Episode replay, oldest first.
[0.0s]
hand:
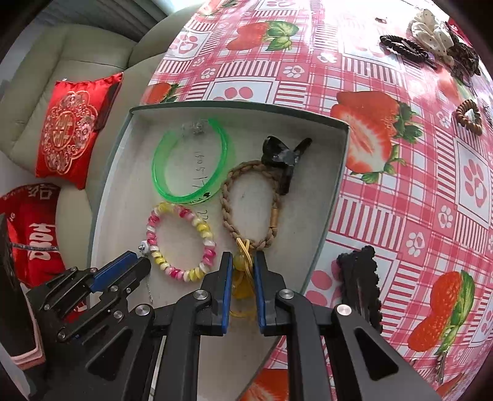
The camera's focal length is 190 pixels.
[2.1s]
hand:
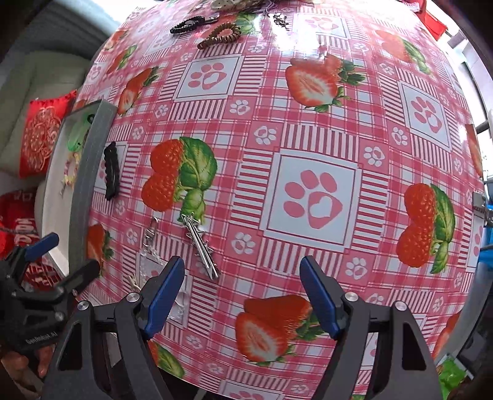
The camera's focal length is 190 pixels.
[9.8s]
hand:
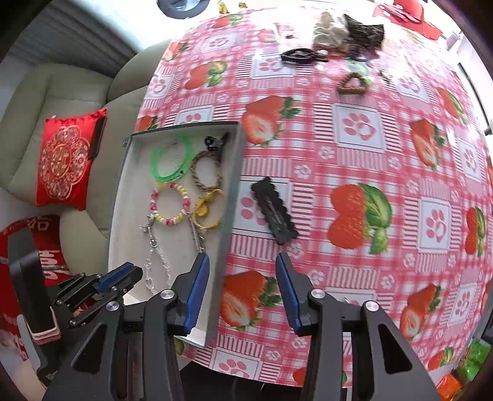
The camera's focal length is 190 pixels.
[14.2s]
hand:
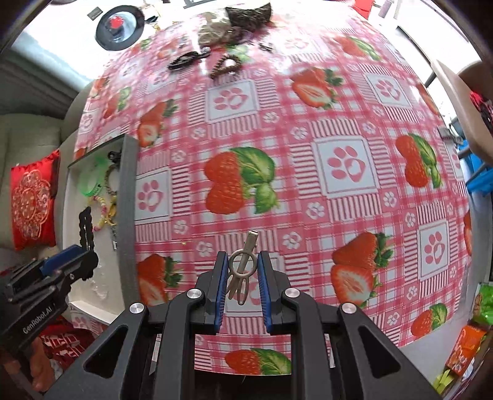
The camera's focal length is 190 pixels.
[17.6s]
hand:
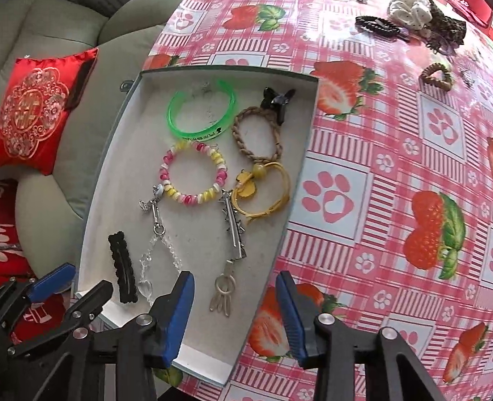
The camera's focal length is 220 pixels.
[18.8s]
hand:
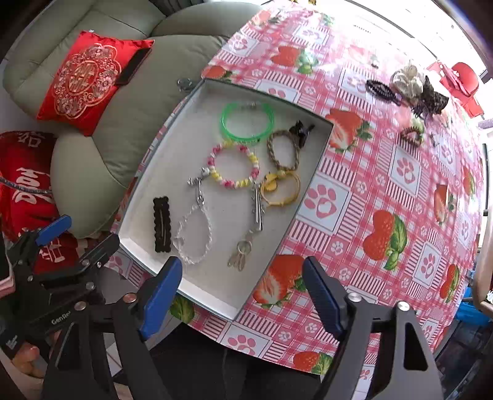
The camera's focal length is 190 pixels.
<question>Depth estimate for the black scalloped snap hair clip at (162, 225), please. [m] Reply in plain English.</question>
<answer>It's about 0.258 m away.</answer>
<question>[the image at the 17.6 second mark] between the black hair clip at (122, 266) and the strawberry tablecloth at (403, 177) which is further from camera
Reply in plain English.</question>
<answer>It would be the black hair clip.</answer>
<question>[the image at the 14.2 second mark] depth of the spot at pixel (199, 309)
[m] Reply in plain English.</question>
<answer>The spot at pixel (199, 309) sits about 0.072 m away.</answer>
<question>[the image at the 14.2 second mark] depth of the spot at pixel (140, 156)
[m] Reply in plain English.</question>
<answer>Close to 0.257 m.</answer>
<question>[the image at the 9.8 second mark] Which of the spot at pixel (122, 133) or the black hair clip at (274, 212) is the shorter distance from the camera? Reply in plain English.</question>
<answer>The black hair clip at (274, 212) is nearer the lens.</answer>
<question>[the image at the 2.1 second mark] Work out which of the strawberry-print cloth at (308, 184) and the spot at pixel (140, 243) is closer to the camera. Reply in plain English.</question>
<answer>The strawberry-print cloth at (308, 184) is nearer.</answer>
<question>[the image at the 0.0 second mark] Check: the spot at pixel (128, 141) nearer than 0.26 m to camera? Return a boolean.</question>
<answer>true</answer>
